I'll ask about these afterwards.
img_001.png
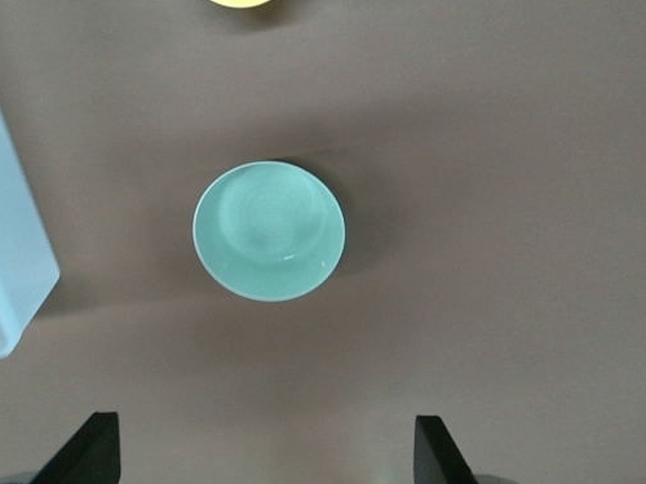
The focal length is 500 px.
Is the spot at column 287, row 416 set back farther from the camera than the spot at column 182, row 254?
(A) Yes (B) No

A

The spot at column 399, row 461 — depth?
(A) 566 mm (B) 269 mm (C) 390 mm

A

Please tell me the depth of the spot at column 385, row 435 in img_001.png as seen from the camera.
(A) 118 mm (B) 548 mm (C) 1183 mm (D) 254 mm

B

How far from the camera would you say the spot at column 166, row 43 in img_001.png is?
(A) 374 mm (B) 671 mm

A

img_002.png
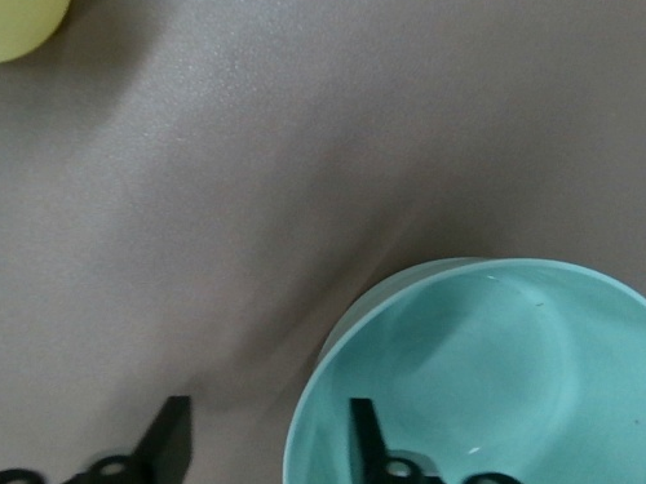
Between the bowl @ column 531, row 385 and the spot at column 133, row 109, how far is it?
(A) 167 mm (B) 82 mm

A

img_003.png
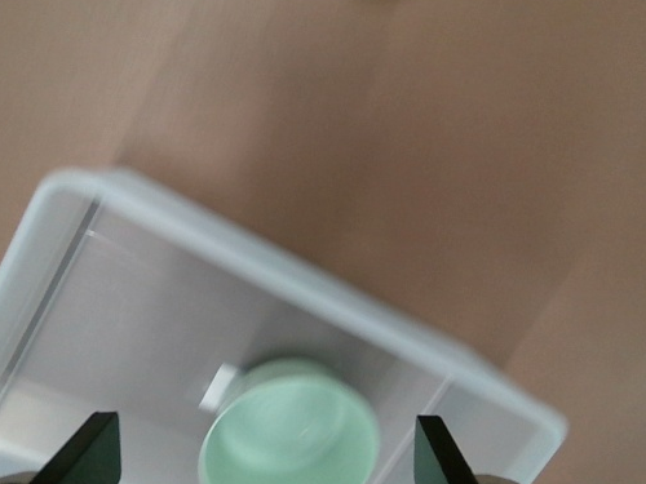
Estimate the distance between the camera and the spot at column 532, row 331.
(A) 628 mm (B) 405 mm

B

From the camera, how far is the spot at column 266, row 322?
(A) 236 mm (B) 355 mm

B

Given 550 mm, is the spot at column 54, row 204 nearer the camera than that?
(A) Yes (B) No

A

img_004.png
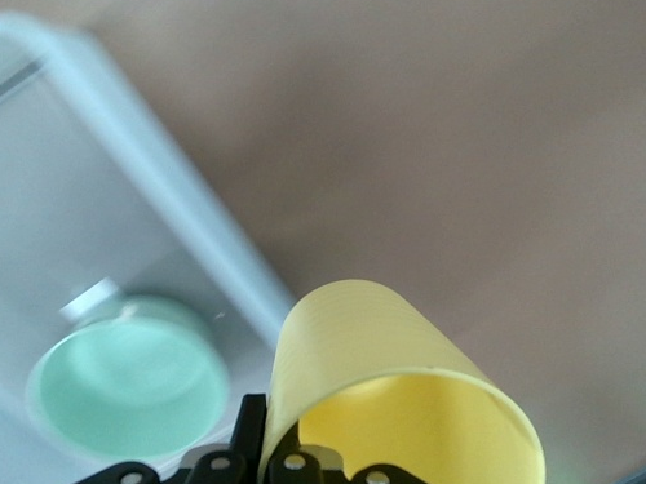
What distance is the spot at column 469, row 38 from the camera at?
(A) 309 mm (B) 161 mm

A

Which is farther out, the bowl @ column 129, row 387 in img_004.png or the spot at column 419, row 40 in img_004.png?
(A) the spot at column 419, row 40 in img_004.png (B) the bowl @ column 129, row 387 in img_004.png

B

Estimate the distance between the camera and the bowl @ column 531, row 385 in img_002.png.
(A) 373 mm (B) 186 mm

B

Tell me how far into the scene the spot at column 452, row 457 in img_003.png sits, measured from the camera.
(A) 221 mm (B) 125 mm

B

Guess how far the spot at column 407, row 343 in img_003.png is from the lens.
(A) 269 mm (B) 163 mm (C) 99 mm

A

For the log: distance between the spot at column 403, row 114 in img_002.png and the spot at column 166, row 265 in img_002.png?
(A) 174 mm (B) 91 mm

B

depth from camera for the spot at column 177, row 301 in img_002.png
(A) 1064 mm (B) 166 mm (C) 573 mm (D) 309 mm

B

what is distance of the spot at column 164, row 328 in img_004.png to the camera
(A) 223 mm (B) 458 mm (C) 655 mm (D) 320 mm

D

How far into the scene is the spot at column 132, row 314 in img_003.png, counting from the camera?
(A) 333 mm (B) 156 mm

A

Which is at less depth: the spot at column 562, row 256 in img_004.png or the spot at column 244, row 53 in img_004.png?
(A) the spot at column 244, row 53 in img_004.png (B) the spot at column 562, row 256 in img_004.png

A

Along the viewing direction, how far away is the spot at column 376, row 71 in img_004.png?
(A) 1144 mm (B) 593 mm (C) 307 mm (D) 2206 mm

C

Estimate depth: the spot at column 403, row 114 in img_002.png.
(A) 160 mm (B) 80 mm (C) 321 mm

A

